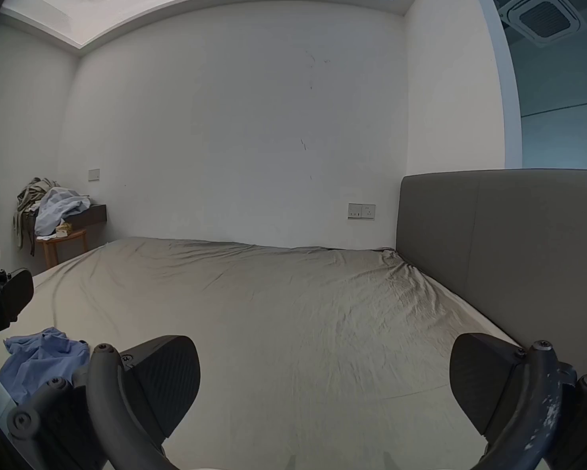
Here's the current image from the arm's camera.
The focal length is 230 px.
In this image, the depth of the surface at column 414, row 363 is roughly 42.7 centimeters.
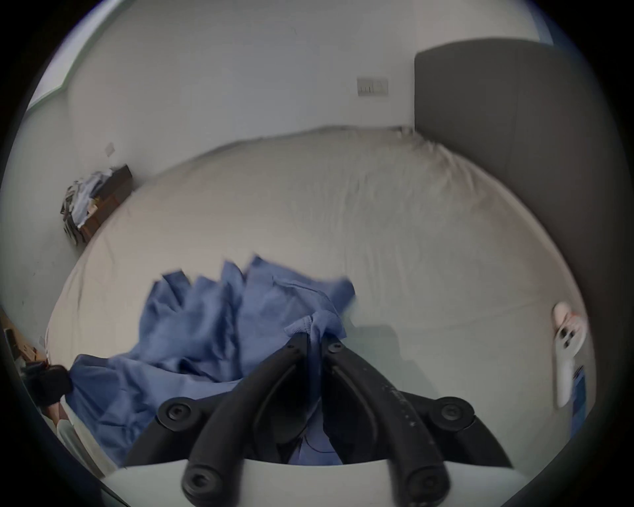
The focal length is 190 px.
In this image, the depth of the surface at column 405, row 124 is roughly 85.4 centimeters.
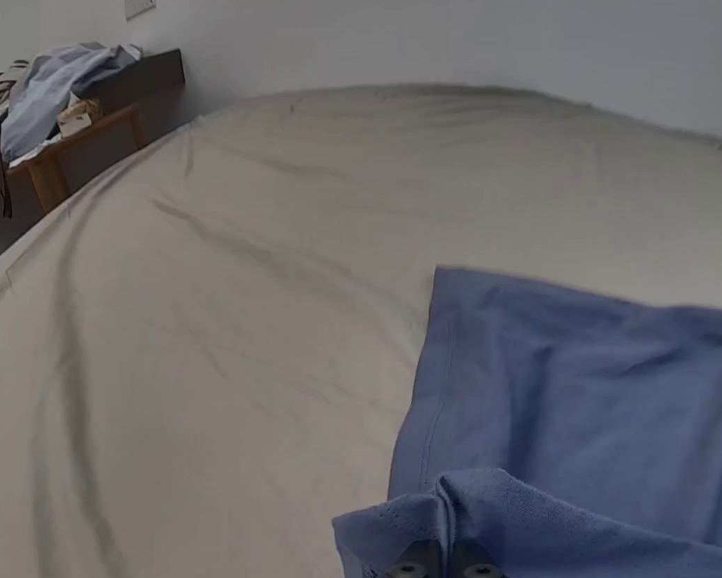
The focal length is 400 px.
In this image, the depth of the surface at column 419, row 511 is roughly 10.2 centimeters.
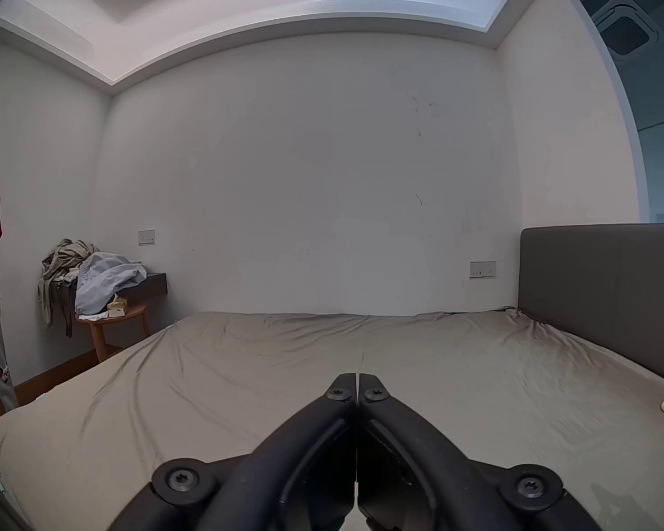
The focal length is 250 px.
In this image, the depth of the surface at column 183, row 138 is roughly 140.9 centimeters.
